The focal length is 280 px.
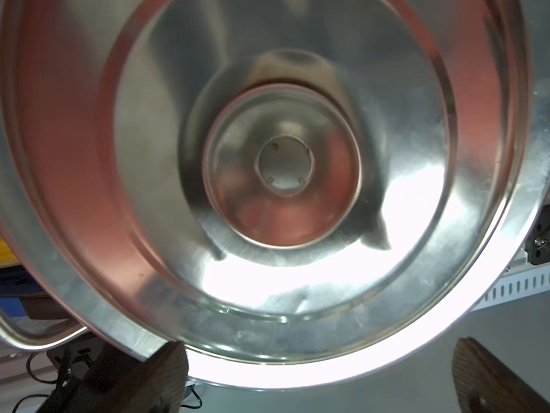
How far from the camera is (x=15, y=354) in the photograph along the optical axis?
16.41 inches

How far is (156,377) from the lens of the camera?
0.09 metres

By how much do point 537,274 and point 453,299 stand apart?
1.001 ft

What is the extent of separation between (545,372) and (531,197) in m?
0.45

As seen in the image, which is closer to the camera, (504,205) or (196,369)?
(504,205)

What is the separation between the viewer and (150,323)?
16.2cm

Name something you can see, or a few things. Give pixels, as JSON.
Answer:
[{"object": "knob", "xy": [284, 163]}, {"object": "steel lid", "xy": [463, 189]}]

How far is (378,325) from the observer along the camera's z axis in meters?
0.15

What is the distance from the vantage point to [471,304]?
0.14 m

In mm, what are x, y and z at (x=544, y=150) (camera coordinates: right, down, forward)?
(131, -26, 115)

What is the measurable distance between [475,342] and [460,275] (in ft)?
0.24

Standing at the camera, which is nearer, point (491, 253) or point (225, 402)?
point (491, 253)

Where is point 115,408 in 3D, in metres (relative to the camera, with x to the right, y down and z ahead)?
(-0.036, 0.044, 0.074)

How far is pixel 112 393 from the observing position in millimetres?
80

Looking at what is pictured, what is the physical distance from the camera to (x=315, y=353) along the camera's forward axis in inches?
6.18

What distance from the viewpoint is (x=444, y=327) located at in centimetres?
14.9

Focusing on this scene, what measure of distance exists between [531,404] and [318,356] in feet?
0.36
